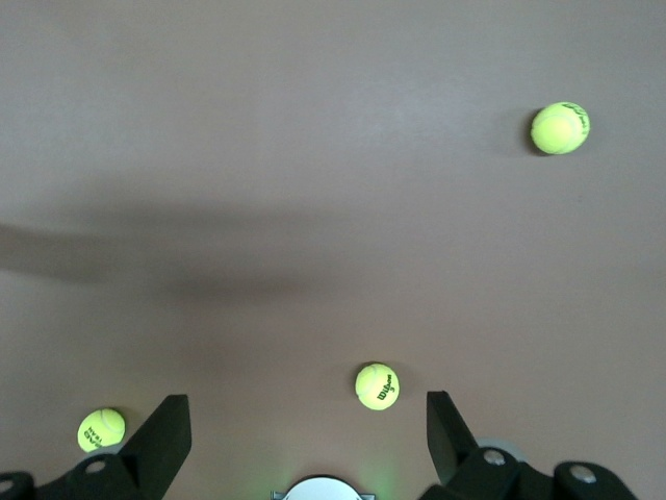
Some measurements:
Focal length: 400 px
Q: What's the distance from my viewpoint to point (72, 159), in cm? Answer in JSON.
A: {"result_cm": 59}
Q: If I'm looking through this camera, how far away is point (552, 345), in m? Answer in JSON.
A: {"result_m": 0.64}
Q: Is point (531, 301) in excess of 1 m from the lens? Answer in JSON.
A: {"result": false}
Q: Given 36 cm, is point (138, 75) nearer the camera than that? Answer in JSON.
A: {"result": false}
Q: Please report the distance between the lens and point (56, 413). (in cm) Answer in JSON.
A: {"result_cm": 69}
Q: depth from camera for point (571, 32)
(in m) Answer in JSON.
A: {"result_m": 0.53}
